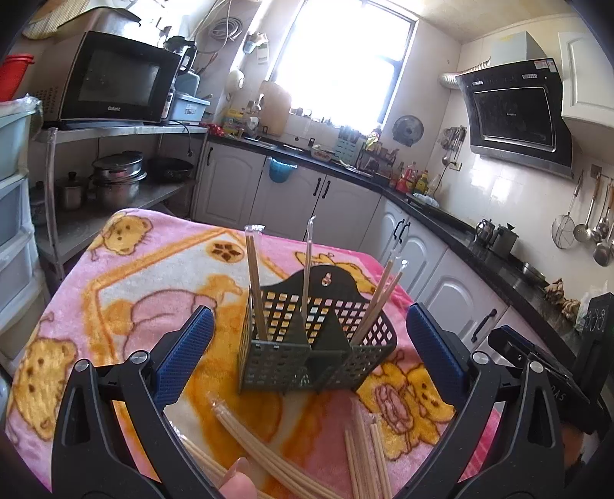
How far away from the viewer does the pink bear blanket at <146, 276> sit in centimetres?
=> 35.7 centimeters
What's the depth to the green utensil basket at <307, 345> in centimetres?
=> 22.6 centimeters
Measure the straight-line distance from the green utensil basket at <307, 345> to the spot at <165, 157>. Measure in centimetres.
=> 165.1 centimeters
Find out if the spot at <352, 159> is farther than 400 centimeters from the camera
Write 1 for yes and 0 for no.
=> 0
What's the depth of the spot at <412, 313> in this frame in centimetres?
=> 10.1 centimeters
